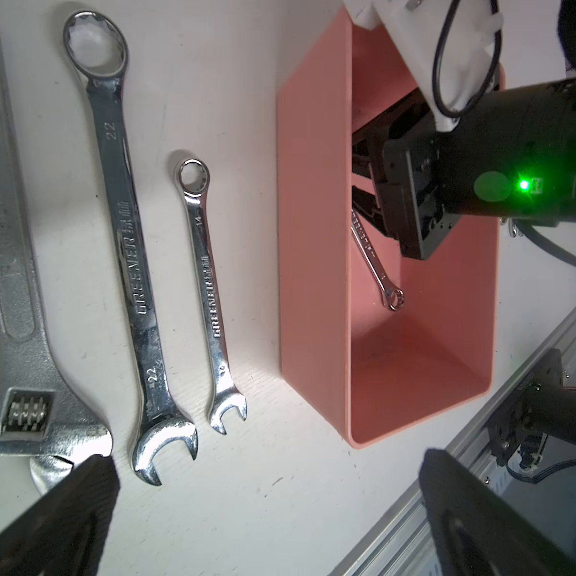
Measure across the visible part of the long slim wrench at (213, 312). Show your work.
Actual size ≈ 16.1 cm
Endpoints: (192, 159), (227, 409)
Apparent size = √((227 − 192)² + (409 − 159)²) = 252 px
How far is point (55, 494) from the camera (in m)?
0.075
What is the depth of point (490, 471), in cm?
42.3
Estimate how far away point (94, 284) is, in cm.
18.6
